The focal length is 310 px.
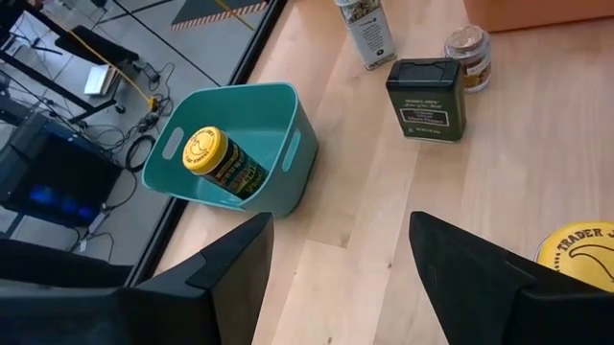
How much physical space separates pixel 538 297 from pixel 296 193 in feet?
0.954

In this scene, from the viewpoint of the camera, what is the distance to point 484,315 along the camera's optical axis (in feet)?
0.220

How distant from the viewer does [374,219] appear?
1.002 feet

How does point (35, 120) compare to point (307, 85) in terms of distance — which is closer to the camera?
point (307, 85)

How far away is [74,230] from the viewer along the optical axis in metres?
2.186

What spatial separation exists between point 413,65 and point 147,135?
2428mm

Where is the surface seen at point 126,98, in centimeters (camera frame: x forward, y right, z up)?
(274.9, -163.3, 69.0)

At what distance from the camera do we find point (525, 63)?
30.7 cm

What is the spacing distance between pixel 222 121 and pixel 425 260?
15.75 inches

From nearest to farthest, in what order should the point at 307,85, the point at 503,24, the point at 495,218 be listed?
the point at 495,218
the point at 503,24
the point at 307,85

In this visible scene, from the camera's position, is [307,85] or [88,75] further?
[88,75]

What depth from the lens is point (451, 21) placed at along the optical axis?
0.374m

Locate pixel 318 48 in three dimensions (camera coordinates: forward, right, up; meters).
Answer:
(0.467, 0.014, 0.192)

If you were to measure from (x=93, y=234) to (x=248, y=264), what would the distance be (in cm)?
246.7

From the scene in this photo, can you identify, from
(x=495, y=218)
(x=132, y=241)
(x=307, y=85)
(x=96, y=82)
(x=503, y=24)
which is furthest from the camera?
(x=96, y=82)

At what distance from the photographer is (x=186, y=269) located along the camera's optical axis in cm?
6.5

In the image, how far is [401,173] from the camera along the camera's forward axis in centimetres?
31.4

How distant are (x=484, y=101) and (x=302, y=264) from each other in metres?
0.247

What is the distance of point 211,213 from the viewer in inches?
16.27

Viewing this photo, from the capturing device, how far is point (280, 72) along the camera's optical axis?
1.582 ft

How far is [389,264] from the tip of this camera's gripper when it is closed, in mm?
191

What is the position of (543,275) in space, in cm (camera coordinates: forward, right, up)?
(6.2, 4.7, -2.0)

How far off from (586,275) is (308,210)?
24.3cm

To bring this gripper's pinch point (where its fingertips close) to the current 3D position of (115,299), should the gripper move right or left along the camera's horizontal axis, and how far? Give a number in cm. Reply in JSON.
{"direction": "left", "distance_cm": 3.2}

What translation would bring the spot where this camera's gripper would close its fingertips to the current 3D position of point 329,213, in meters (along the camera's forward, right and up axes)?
(0.222, 0.011, -0.021)

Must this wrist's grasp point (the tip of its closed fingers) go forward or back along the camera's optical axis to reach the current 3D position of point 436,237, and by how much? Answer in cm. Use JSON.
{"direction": "back", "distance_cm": 2.4}

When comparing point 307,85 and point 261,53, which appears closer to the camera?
point 307,85
